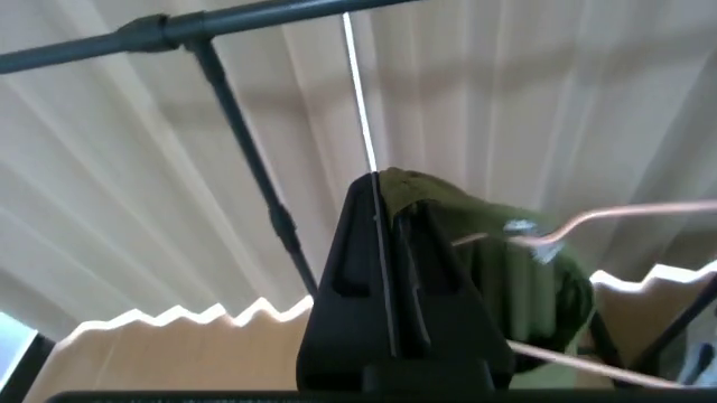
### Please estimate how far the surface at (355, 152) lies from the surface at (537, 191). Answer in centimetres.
43.0 cm

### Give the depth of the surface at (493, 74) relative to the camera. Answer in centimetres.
66.5 cm

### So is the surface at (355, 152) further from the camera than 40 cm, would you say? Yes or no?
Yes

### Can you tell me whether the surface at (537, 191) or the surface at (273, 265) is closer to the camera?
The surface at (537, 191)

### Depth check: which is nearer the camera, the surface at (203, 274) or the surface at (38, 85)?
The surface at (38, 85)

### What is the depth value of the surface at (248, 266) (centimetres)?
111.8 cm

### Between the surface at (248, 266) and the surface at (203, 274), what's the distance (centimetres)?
14.9 cm

